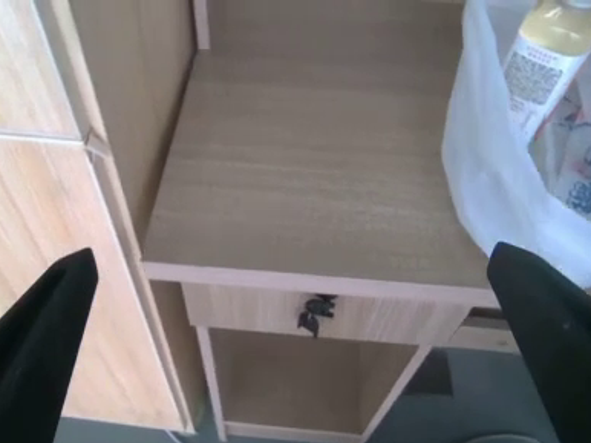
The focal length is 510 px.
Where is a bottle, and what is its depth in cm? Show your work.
Pixel: (561, 28)
Opposite edges: (515, 44), (571, 78)
Span in pixels = √((571 − 515)² + (78 − 44)²) = 66 px
Physical span ≈ 5.8 cm
Depth = focal length × physical span ÷ span in pixels = 510 × 5.8 ÷ 66 = 44.8 cm
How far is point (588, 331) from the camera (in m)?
0.10
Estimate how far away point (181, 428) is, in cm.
101.9
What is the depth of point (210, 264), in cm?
46.8
